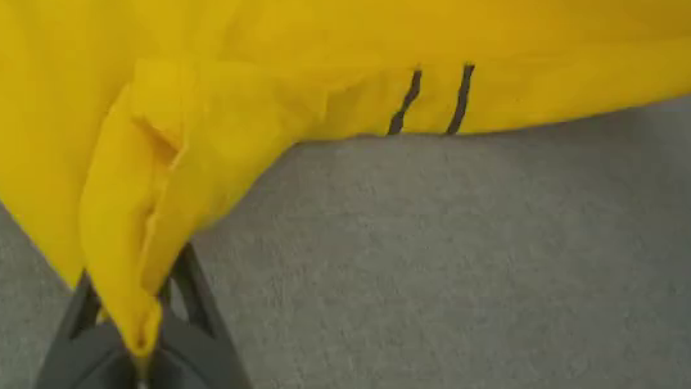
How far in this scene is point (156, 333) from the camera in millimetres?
78

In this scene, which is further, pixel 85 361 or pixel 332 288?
pixel 332 288

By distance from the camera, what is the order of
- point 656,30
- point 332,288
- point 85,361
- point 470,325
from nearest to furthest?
point 85,361 → point 332,288 → point 470,325 → point 656,30

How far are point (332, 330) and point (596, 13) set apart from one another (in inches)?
8.63

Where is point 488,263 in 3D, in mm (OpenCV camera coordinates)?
(55, 27, 284)

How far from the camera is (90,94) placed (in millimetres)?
202

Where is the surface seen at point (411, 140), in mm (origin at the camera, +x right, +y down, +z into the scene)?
(27, -24, 298)

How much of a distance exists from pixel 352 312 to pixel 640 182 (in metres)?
0.218

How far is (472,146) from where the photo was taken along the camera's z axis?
31.7 cm

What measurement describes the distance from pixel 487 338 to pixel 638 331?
0.090 meters

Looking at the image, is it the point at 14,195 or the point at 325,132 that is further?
the point at 325,132

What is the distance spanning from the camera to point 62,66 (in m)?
0.202

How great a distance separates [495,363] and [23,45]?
20.5 cm

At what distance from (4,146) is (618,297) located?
0.267 metres

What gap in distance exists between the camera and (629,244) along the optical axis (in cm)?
34.8

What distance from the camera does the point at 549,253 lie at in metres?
0.310

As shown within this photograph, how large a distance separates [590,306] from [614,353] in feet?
0.066

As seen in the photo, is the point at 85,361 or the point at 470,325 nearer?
the point at 85,361

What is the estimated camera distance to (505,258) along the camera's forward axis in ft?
0.957

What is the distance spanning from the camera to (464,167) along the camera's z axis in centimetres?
30.8

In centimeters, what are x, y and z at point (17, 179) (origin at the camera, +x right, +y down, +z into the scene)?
(-9.7, -0.4, 17.5)

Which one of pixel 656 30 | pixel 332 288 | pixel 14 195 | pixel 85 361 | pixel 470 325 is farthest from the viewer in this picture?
pixel 656 30

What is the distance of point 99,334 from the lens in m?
0.075
